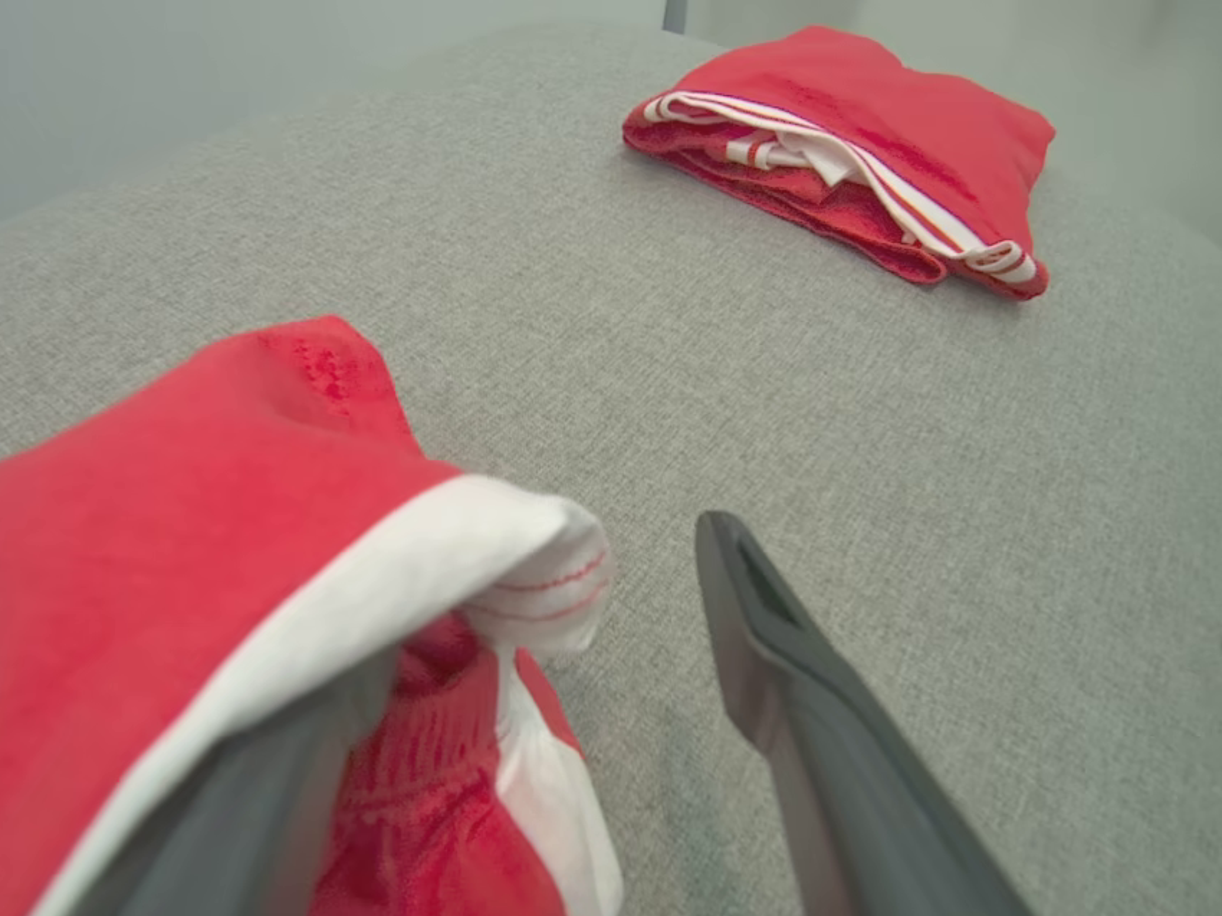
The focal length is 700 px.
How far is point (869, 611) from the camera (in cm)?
17.3
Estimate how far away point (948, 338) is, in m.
0.239
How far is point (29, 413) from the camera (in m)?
0.181
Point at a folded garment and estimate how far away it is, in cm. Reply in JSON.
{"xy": [879, 131], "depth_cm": 26.3}
